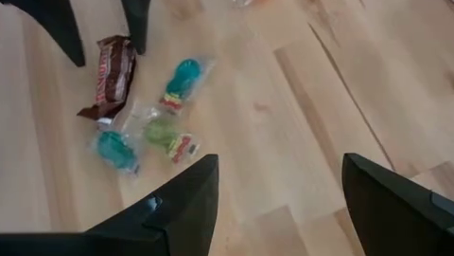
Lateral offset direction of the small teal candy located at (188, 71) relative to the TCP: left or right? Left, judging by the image.
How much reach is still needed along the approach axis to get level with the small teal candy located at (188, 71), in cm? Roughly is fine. 20 cm more.
